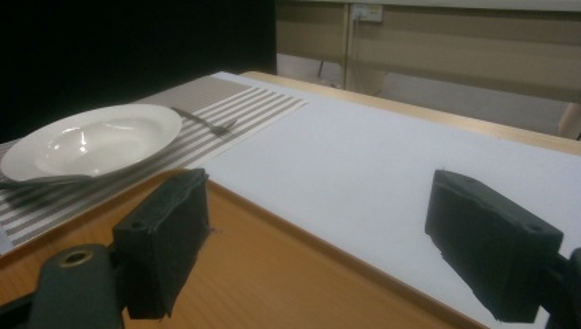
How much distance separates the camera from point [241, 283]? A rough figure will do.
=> 10 in
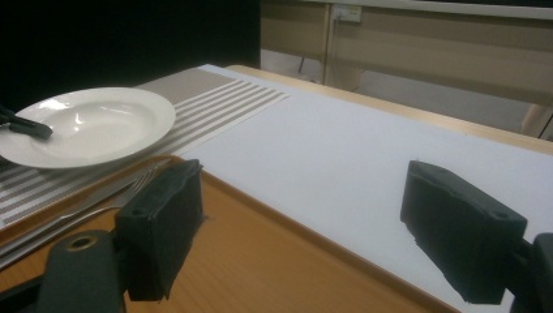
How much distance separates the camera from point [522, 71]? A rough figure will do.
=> 49 in
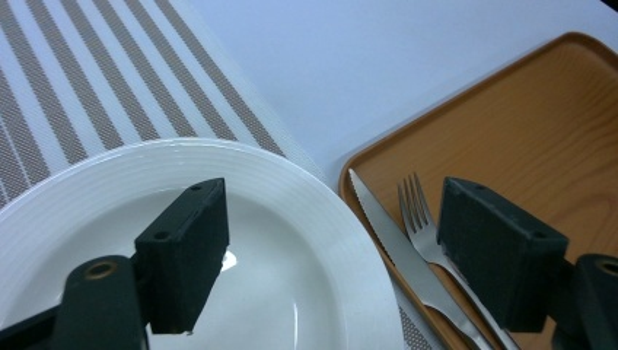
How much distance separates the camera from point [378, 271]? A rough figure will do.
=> 7 in
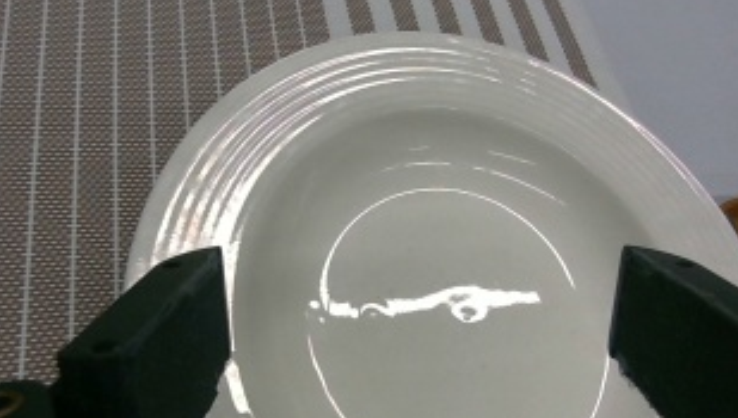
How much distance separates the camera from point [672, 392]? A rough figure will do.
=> 3 in
